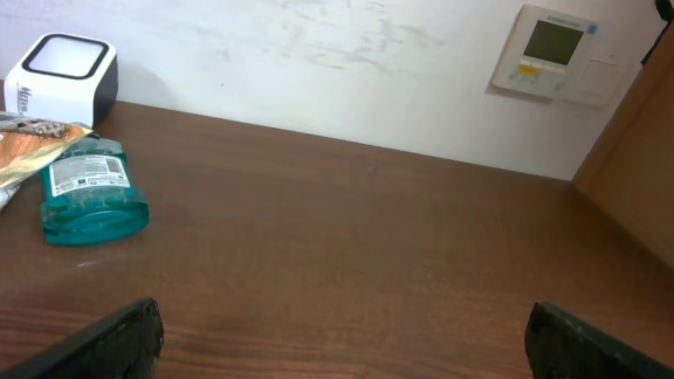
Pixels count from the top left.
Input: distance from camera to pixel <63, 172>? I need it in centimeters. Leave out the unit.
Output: 34.0
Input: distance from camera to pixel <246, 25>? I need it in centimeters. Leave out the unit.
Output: 54.1
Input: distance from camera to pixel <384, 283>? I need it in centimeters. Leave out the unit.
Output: 36.3
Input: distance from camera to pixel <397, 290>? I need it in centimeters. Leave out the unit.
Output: 35.9
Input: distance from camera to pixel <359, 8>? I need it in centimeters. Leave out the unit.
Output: 54.2
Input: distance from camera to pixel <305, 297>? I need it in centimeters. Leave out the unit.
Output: 32.7
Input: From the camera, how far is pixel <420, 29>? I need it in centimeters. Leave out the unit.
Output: 56.4
